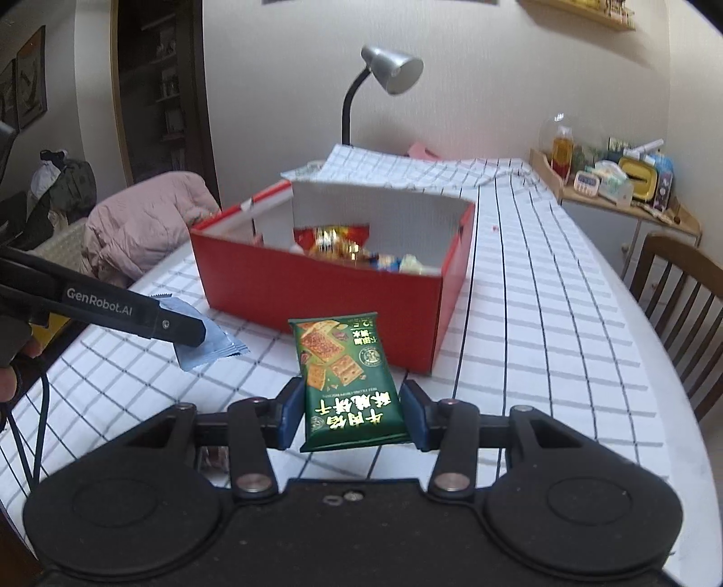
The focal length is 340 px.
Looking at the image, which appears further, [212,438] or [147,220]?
[147,220]

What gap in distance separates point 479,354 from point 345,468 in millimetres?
180

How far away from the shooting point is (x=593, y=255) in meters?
0.510

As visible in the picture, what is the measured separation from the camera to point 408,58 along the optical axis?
2.283 feet

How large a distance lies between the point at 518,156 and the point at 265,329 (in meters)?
1.081

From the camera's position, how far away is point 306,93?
1.046 metres

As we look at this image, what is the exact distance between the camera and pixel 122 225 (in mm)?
918

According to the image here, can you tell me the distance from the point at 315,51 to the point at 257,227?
94.7 centimetres

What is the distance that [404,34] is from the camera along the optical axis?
85.6cm

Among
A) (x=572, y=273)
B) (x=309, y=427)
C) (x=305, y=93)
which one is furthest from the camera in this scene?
(x=305, y=93)

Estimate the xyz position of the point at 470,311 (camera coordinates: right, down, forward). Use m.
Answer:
(0.137, 0.005, 0.385)

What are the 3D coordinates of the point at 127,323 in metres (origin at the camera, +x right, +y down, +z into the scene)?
(-0.103, 0.007, 0.127)

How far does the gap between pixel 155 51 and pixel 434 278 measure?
3.688 meters

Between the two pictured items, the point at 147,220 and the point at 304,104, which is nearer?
the point at 147,220

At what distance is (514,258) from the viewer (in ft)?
1.622

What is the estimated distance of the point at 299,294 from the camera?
0.311 m

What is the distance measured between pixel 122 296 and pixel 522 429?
0.518ft

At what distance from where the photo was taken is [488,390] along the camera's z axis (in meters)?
0.287

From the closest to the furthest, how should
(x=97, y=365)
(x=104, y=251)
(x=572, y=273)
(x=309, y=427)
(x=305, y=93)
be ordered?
(x=309, y=427), (x=97, y=365), (x=572, y=273), (x=104, y=251), (x=305, y=93)

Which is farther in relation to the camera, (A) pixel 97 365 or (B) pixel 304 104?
(B) pixel 304 104

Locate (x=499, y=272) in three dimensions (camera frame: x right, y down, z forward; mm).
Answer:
(212, -51, 462)

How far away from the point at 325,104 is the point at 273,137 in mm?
248

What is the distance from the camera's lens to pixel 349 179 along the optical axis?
2.899ft
